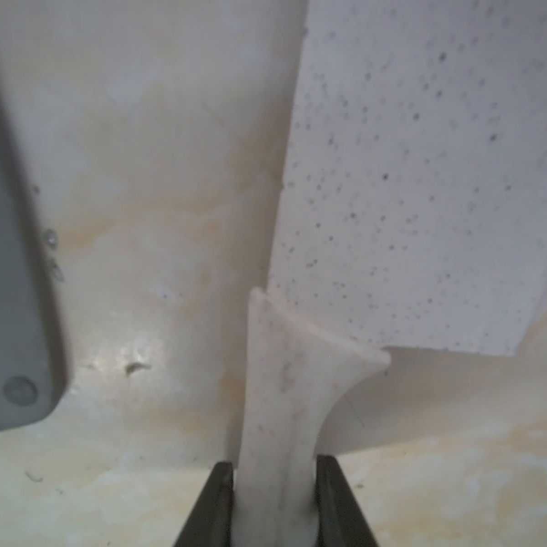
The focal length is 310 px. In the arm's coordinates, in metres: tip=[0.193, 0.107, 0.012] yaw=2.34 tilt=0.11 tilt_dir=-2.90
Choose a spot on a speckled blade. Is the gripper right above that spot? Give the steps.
Speckled blade: at (442, 272)
Where the gripper would land: (271, 457)
Error right in the picture ≈ 0.042 m
Error up in the picture ≈ 0.057 m
Picture right, in the arm's axes = (cos(yaw), sin(yaw)) = (cos(2.34), sin(2.34)) = (-0.696, 0.718)
Picture up, in the arm's axes = (-sin(yaw), cos(yaw)) = (-0.718, -0.696)
Move = error right × picture right + error up × picture up = 0.042 × (-0.696, 0.718) + 0.057 × (-0.718, -0.696) = (-0.070, -0.010) m
New position = tip + move = (0.193, 0.107) + (-0.070, -0.010) = (0.123, 0.097) m
Length of the move = √((-0.070)² + (-0.010)²) = 0.071 m
Lined up (within 0.02 m)? 0.071 ≥ 0.02, so no
